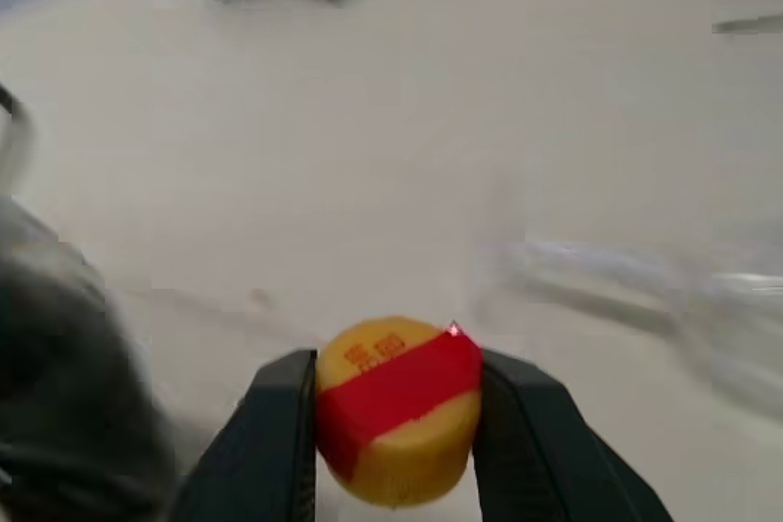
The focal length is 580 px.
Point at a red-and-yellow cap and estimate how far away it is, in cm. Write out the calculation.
Position in the image: (398, 407)
Endpoints: (399, 317), (399, 506)
Apparent size = 506 - 317 = 189 px
True size ~ 3.0 cm
Distance from the camera = focal length * true size / apparent size = 580 * 3.0 / 189 = 9.2 cm
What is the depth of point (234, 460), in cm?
6.7
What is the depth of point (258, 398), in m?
0.077
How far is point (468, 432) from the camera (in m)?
0.085
